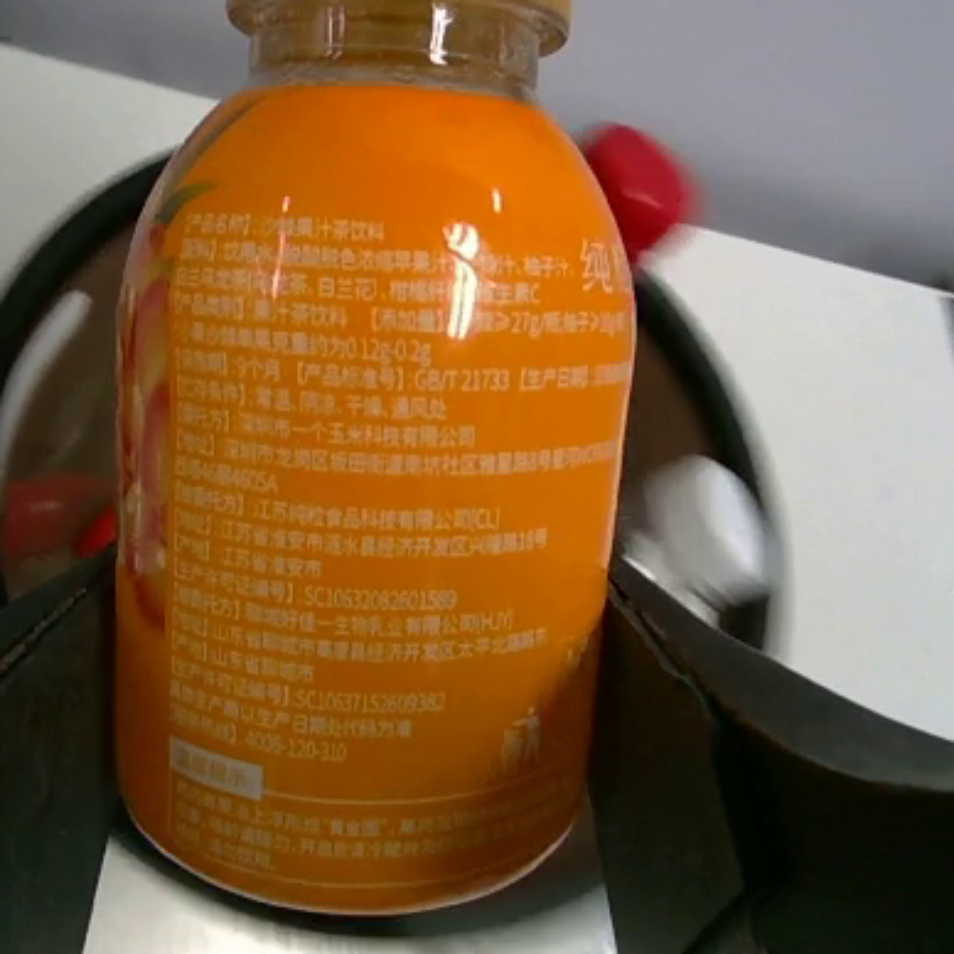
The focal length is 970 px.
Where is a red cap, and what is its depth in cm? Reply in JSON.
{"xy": [642, 183], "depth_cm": 22.0}
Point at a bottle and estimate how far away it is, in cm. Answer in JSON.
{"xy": [377, 330], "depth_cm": 9.7}
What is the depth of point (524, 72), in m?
0.12
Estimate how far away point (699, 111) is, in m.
0.60
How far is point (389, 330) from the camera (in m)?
0.10
